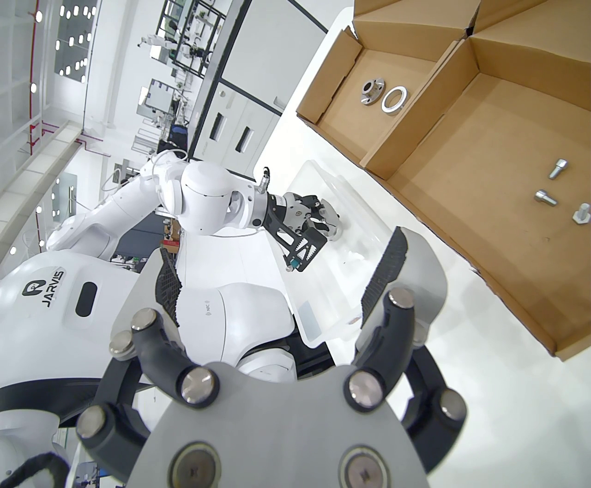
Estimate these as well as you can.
Operator: Distance of the surface at (475, 404) from the lens?
Robot: approx. 233 mm
Operator: Distance of the surface at (219, 217) from the lens?
Robot: approx. 355 mm
Operator: Distance of the tray at (322, 295) from the lens?
Robot: approx. 470 mm
Operator: Distance of the surface at (191, 251) from the lens?
Robot: approx. 4317 mm
Operator: Distance of the surface at (109, 155) from the lens?
Robot: approx. 5616 mm
Operator: Distance of the surface at (404, 72) from the lens?
Robot: approx. 401 mm
